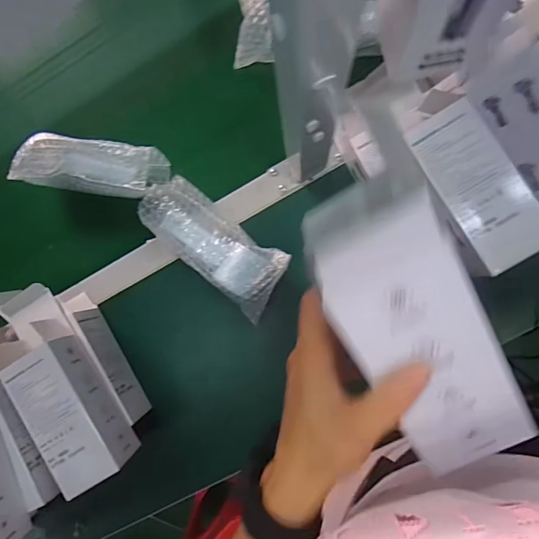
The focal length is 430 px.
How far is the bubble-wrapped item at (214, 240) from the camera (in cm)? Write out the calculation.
Endpoints: (152, 186), (272, 292)
Physical size ≈ 20.8 cm
Size in the image = √((272 − 152)² + (292 − 186)²) = 160 px
Depth = focal length × physical size / size in the image = 430 × 20.8 / 160 = 55.9 cm
